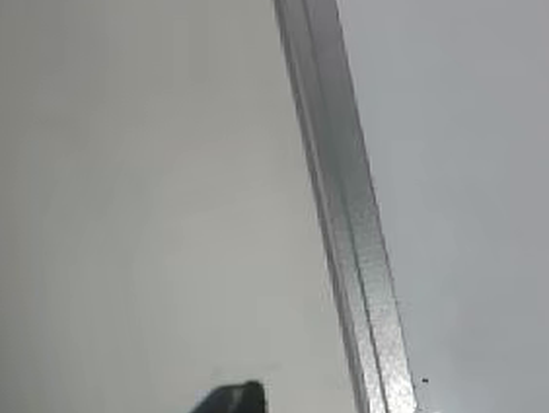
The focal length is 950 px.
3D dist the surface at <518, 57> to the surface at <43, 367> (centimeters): 19.0
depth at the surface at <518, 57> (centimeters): 32.9
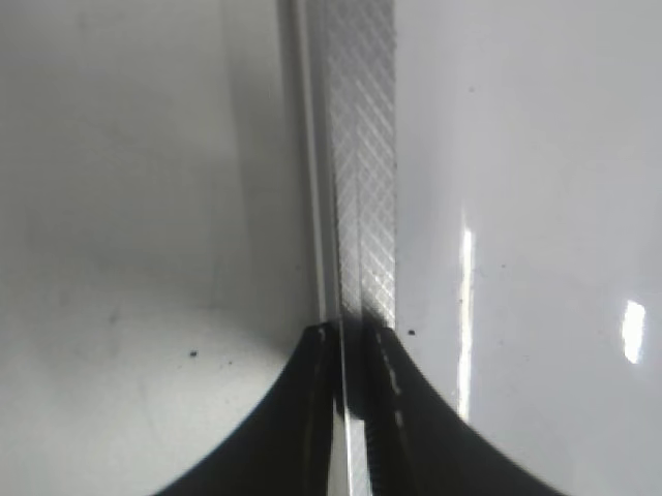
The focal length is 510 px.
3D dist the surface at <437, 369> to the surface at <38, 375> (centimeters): 10.0
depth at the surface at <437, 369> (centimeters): 14.7
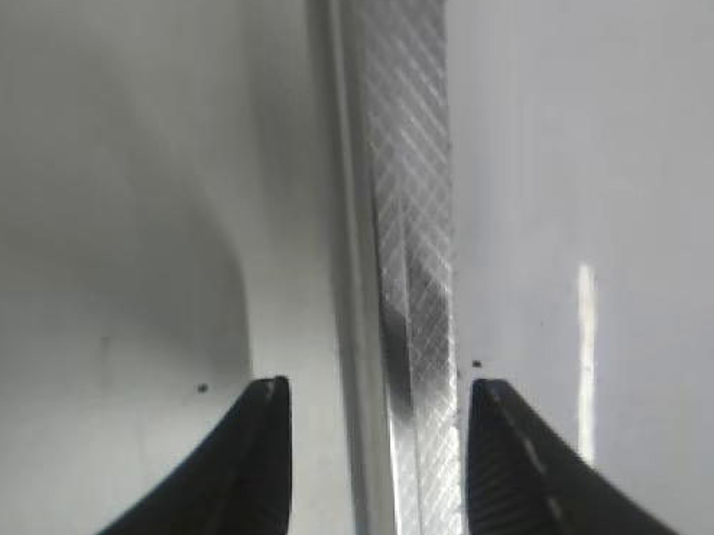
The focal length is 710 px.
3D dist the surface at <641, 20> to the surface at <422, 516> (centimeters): 11.6
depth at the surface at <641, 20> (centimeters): 14.6
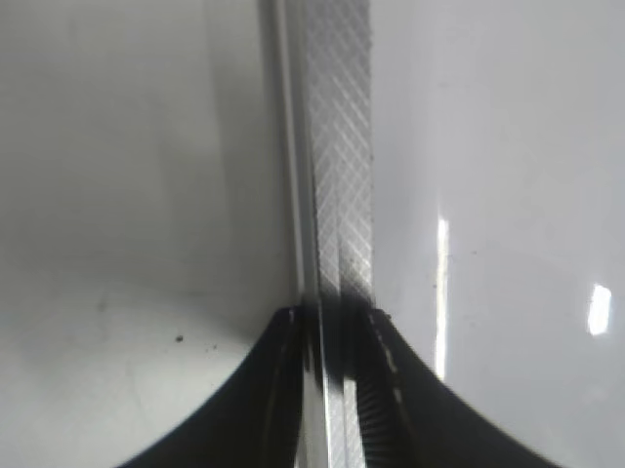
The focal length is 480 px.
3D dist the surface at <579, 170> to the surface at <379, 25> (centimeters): 8.6
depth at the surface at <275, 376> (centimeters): 8.7
